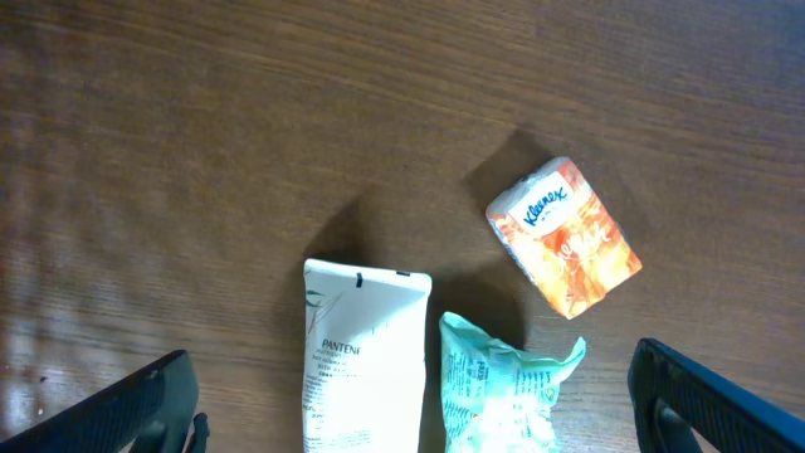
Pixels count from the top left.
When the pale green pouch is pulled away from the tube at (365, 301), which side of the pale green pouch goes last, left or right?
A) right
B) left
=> B
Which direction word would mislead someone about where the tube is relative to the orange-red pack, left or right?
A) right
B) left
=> A
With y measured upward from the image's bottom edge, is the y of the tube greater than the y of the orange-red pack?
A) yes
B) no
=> B
